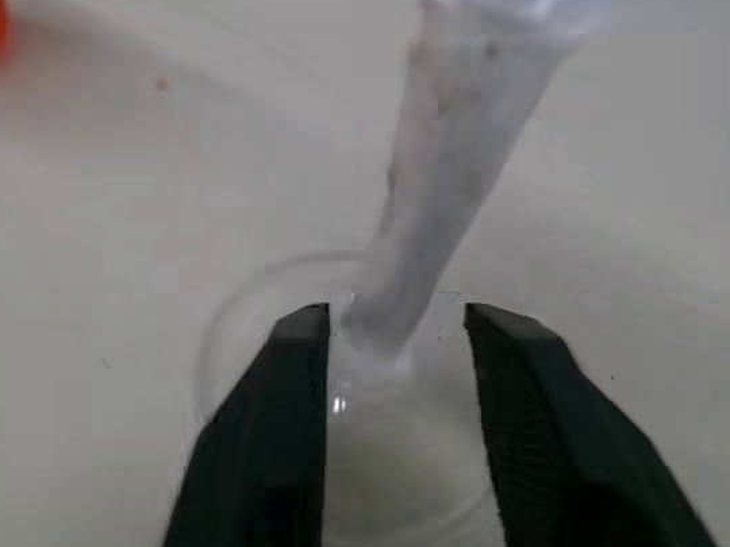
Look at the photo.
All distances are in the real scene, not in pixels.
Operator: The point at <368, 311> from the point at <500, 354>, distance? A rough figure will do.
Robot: Around 4 centimeters.
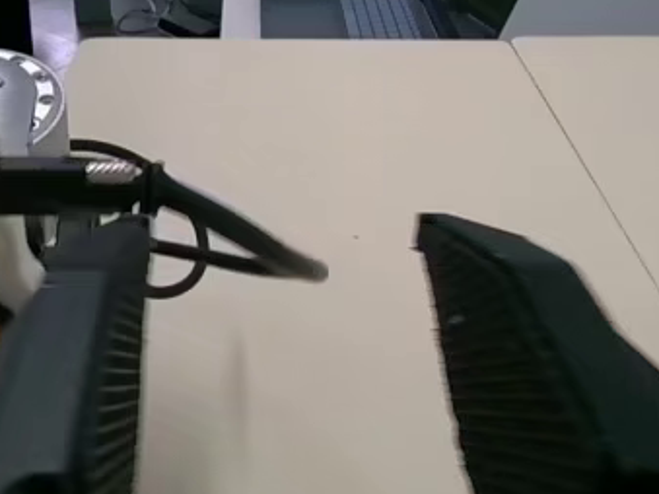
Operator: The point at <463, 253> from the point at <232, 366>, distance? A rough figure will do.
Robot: Around 30 centimeters.
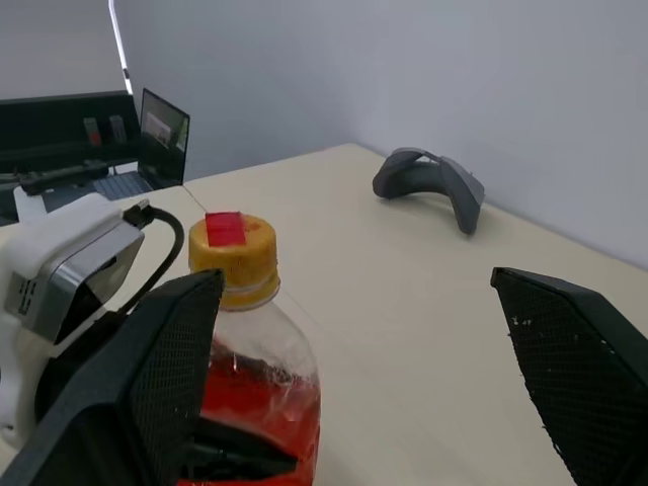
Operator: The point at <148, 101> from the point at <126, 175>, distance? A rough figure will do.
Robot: Around 19 centimeters.
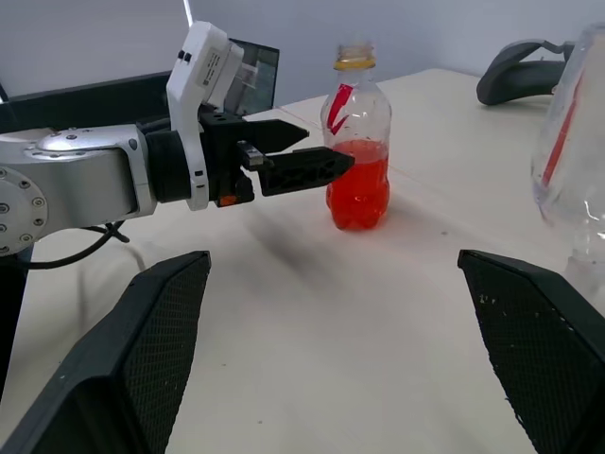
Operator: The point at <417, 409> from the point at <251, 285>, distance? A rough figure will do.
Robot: Around 16 centimeters.
